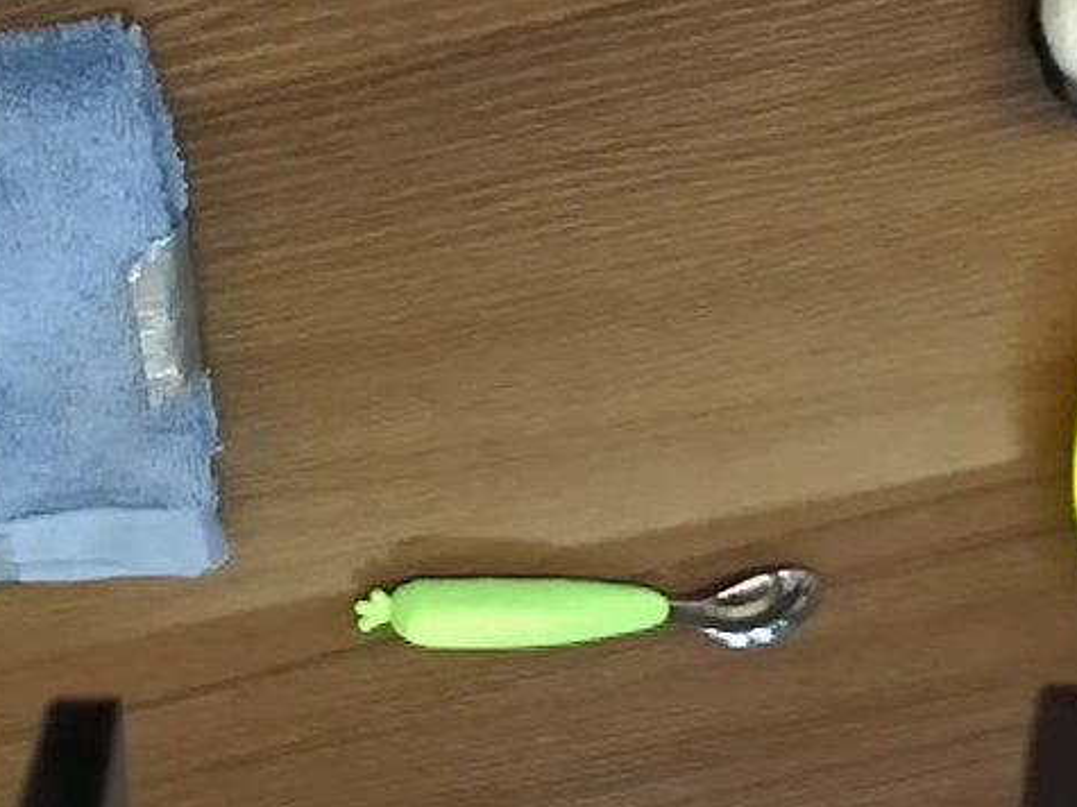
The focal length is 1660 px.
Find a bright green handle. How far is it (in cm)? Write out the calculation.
Location: (441, 610)
Opposite edges: (357, 614), (667, 614)
Size in pixels = 667 − 357 = 310 px
True size ≈ 10.1 cm
Depth = focal length × true size ÷ size in pixels = 1660 × 10.1 ÷ 310 = 54.1 cm
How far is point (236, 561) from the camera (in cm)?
53.6
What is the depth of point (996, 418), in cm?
51.4
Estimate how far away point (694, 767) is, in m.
0.59
